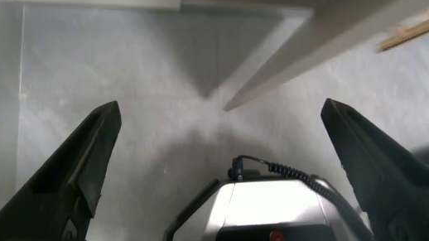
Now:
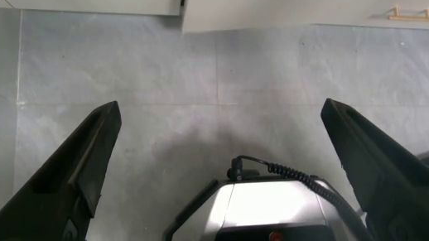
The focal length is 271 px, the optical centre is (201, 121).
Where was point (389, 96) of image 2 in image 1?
[389, 90]
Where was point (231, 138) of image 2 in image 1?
[232, 132]
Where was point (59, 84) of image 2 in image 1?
[61, 78]
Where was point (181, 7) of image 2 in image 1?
[182, 0]
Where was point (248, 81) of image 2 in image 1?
[249, 75]
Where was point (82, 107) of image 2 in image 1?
[84, 100]
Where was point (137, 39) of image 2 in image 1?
[138, 33]
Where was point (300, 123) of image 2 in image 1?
[300, 117]
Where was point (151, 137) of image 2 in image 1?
[153, 130]
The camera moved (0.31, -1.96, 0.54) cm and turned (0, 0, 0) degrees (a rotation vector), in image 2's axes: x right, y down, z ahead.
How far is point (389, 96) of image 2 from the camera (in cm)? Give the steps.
Match in image 1: (389, 90)
Lens distortion: small
Without the rotation = (389, 90) rotated by (0, 0, 0) degrees = (389, 90)
Shift in y = 90 - 96 = -6 px, too small to triangulate
Estimated depth ≈ 91.6 cm
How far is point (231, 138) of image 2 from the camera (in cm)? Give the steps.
Match in image 1: (232, 132)
Lens distortion: small
Without the rotation = (232, 132) rotated by (0, 0, 0) degrees = (232, 132)
Shift in y = 132 - 138 = -6 px, too small to triangulate
Estimated depth ≈ 83.0 cm
